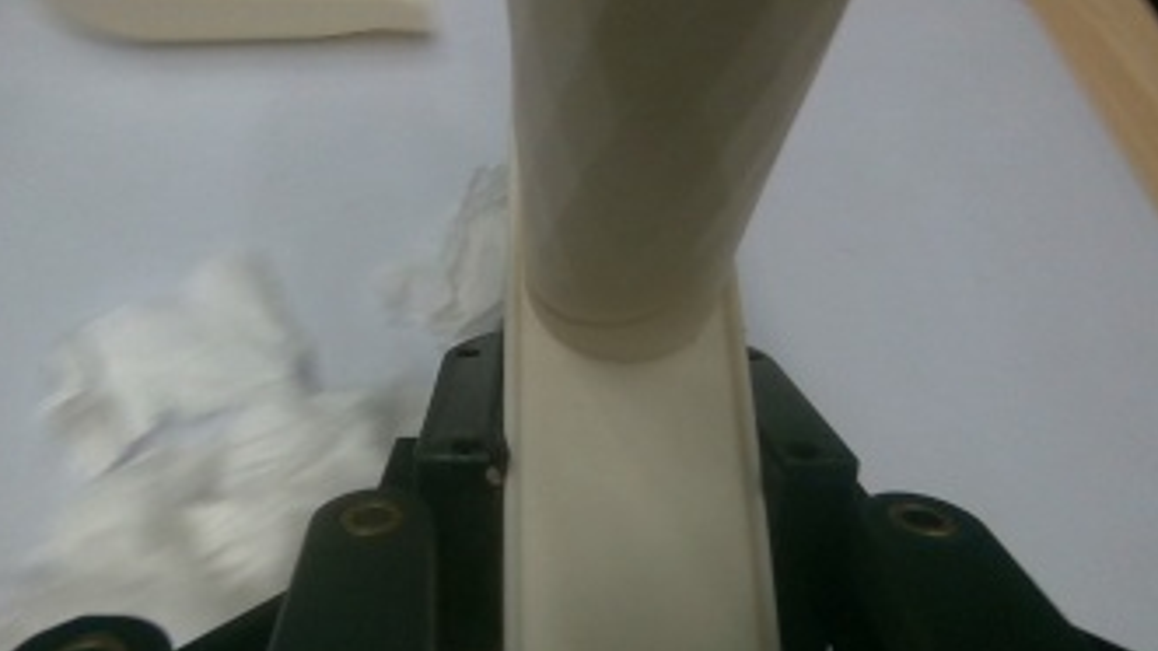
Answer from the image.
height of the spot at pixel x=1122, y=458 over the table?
Its height is 0 millimetres.

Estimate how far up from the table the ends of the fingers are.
I'd estimate 55 millimetres.

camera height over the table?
It's 157 millimetres up.

